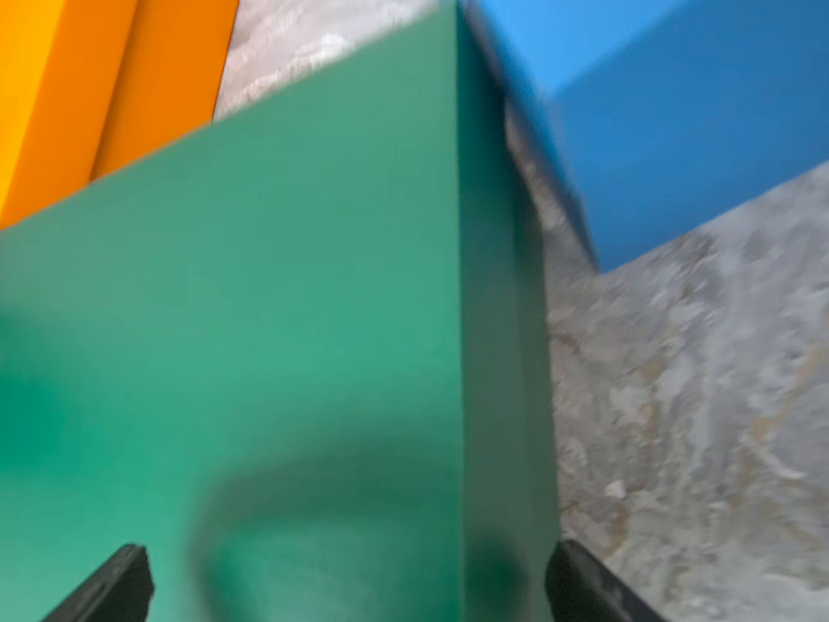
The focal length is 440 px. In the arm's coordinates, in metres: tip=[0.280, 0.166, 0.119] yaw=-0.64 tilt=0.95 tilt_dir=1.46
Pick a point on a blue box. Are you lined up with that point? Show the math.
Blue box: pixel (705, 57)
Where the gripper would land if it went straight down: (356, 569)
Offset right in the picture ~ 0.077 m
Offset up in the picture ~ 0.093 m
Picture right, in the arm's axes = (cos(yaw), sin(yaw)) = (cos(-0.64), sin(-0.64)) = (0.802, -0.597)
Picture up, in the arm's axes = (-sin(yaw), cos(yaw)) = (0.597, 0.802)
Move = offset right * picture right + offset up * picture up = 0.077 * (0.802, -0.597) + 0.093 * (0.597, 0.802) = (0.117, 0.029) m
Goal = tip + move = (0.280, 0.166) + (0.117, 0.029) = (0.397, 0.195) m
Length of the move = sqrt(0.117**2 + 0.029**2) = 0.121 m
Lined up (within 0.02 m)? 0.121 >= 0.02, so no
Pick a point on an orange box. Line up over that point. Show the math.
Orange box: pixel (80, 70)
Where the gripper would land if it went straight down: (356, 569)
Offset right in the picture ~ -0.214 m
Offset up in the picture ~ 0.244 m
Picture right, in the arm's axes = (cos(yaw), sin(yaw)) = (cos(-0.64), sin(-0.64)) = (0.802, -0.597)
Picture up, in the arm's axes = (-sin(yaw), cos(yaw)) = (0.597, 0.802)
Move = offset right * picture right + offset up * picture up = -0.214 * (0.802, -0.597) + 0.244 * (0.597, 0.802) = (-0.026, 0.323) m
Goal = tip + move = (0.280, 0.166) + (-0.026, 0.323) = (0.254, 0.489) m
Length of the move = sqrt((-0.026)**2 + 0.323**2) = 0.324 m
Lined up before moving (within 0.02 m)? 0.324 >= 0.02, so no
